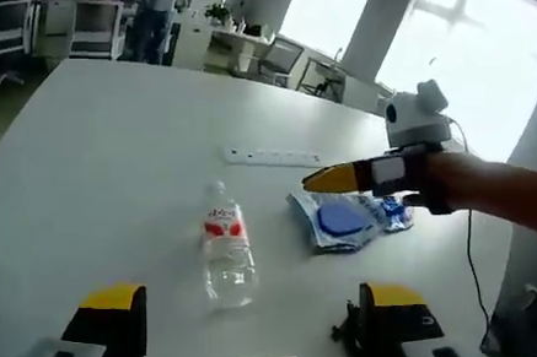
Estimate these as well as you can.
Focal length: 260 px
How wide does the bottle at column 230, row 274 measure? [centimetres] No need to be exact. approx. 5 centimetres
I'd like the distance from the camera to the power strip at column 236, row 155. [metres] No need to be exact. approx. 0.52 metres
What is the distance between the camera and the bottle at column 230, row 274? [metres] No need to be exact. approx. 0.26 metres
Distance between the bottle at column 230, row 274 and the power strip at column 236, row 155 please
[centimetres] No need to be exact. approx. 30 centimetres
